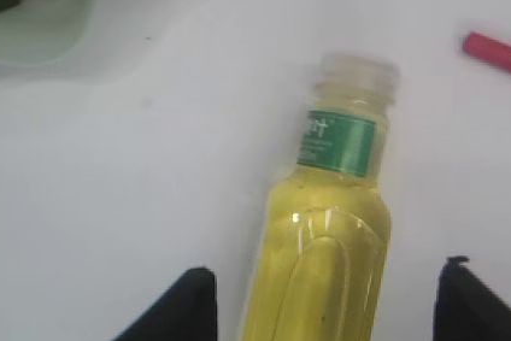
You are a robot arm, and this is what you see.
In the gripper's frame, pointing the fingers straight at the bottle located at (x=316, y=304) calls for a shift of 0.3 cm to the left and 8.7 cm down.
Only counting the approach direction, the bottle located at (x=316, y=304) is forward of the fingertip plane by 12.4 cm.
